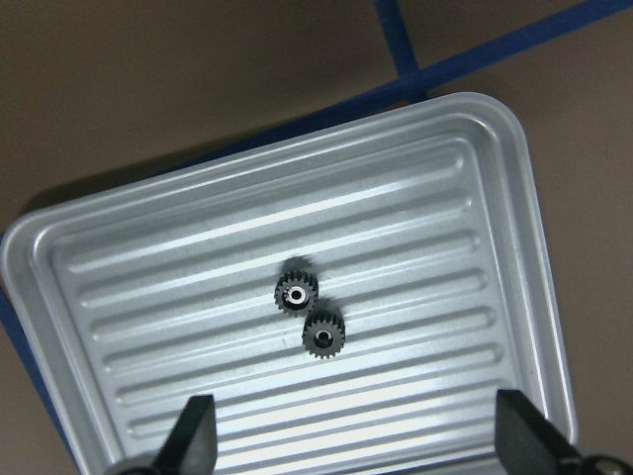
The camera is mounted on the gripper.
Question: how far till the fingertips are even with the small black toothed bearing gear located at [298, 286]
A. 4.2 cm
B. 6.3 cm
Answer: B.

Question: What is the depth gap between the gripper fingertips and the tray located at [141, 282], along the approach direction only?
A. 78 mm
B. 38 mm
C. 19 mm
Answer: A.

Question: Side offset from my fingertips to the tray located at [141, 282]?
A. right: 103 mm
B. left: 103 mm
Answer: B.

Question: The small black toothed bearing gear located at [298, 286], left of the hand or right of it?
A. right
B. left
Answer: B.

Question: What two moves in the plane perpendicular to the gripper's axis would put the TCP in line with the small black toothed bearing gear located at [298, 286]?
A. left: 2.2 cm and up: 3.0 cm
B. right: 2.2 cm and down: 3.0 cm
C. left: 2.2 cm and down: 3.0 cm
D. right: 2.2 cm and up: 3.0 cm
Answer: A.

